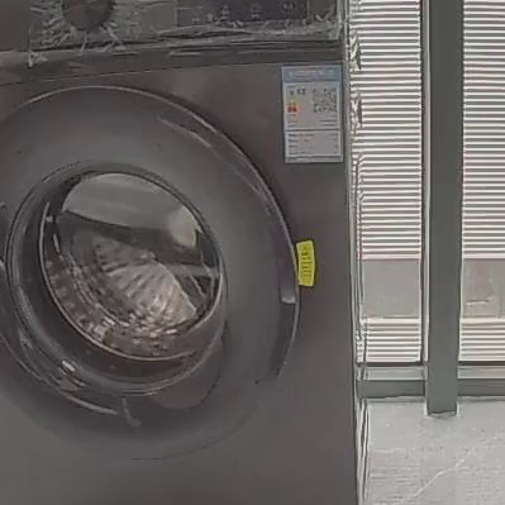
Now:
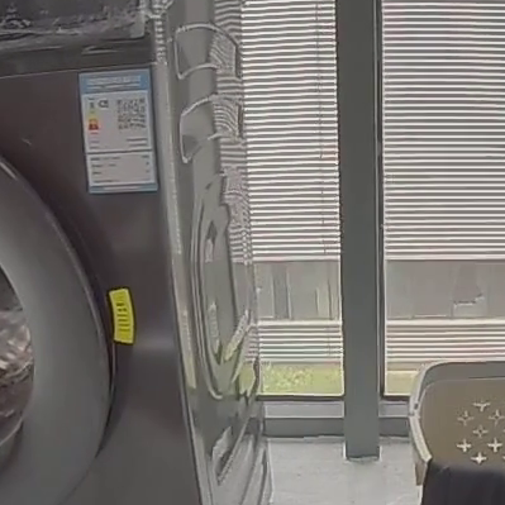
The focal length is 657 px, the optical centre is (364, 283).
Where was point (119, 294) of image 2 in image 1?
[304, 246]
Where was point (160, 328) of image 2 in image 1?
[336, 274]
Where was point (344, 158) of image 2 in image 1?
[434, 148]
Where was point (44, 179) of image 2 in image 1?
[253, 150]
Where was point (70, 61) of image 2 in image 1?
[274, 56]
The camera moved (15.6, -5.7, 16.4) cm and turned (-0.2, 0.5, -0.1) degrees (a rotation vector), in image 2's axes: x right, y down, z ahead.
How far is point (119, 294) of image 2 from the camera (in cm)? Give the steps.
Match in image 1: (304, 246)
Lens distortion: too large to triangulate
Depth ~ 60.7 cm
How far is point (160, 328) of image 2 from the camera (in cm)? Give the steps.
Match in image 1: (336, 274)
Lens distortion: too large to triangulate
Depth ~ 61.8 cm
